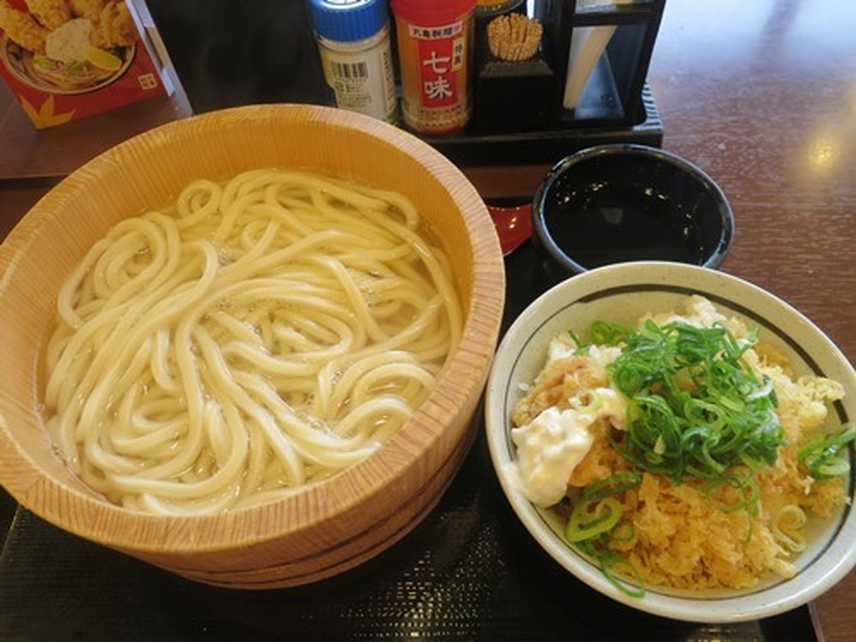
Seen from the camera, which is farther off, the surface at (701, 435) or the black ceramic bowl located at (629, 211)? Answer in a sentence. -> From the camera's viewpoint, the farther of the surface at (701, 435) and the black ceramic bowl located at (629, 211) is the black ceramic bowl located at (629, 211).
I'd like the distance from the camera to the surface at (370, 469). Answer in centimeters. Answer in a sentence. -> From the look of it, the surface at (370, 469) is 35.8 cm from the camera.
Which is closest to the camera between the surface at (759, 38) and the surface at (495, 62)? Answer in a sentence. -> Checking the surface at (759, 38) against the surface at (495, 62), the one with less depth is the surface at (495, 62).
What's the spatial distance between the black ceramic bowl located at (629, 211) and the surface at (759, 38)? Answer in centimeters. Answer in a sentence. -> The actual distance between the black ceramic bowl located at (629, 211) and the surface at (759, 38) is close to 21.2 cm.
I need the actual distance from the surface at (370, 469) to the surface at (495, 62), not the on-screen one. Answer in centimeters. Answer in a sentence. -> Measured in 3D, the distance from the surface at (370, 469) to the surface at (495, 62) is 24.0 cm.
